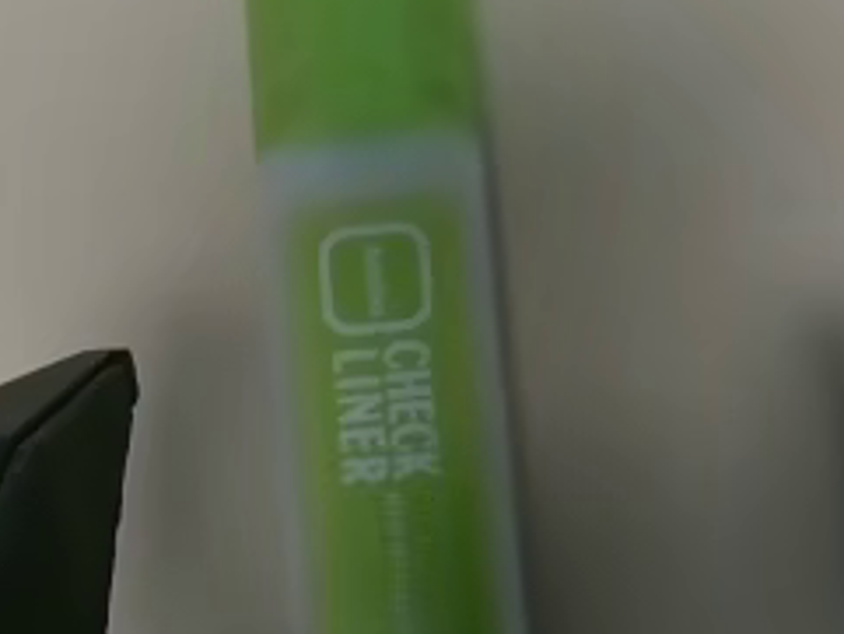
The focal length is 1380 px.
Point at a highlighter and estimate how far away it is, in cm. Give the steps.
Position in the image: (400, 369)
Endpoints: (288, 375), (504, 357)
Apparent size = √((504 − 288)² + (375 − 357)²) = 217 px
True size ≈ 2.3 cm
Depth = focal length × true size / apparent size = 1380 × 2.3 / 217 = 14.6 cm
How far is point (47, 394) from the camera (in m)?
0.110
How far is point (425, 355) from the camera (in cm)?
14.6
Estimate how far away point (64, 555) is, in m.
0.105
